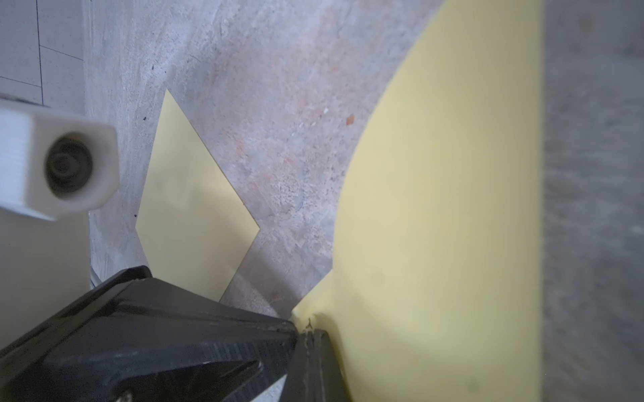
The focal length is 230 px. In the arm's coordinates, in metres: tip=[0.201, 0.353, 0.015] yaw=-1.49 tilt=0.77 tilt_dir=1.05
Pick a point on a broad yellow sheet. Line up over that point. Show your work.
Broad yellow sheet: pixel (198, 228)
Where the gripper would land: (320, 336)
Offset right in the image ~ -0.107 m
Offset up in the image ~ 0.036 m
Image right, in the arm's axes = (cos(yaw), sin(yaw)) = (cos(-1.49), sin(-1.49)) = (0.081, -0.997)
Image up, in the arm's axes = (-sin(yaw), cos(yaw)) = (0.997, 0.081)
Move = offset right * image right + offset up * image up = -0.107 * (0.081, -0.997) + 0.036 * (0.997, 0.081) = (0.027, 0.110) m
Goal = tip + move = (0.201, 0.353) + (0.027, 0.110) = (0.228, 0.463) m
Distance to move = sqrt(0.027**2 + 0.110**2) = 0.113 m
Lined up before the move (within 0.02 m)? 0.113 >= 0.02, so no
